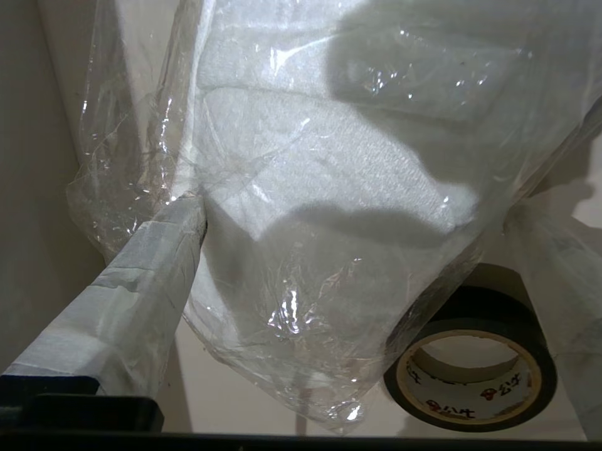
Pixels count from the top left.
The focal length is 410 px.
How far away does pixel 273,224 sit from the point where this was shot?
133 millimetres.

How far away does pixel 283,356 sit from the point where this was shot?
159 millimetres.

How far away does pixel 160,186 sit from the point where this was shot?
154 millimetres.

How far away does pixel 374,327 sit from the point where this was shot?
141 millimetres.

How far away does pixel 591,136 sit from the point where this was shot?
120 millimetres.

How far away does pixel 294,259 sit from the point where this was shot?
136 millimetres.

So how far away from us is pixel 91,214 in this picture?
178 millimetres.

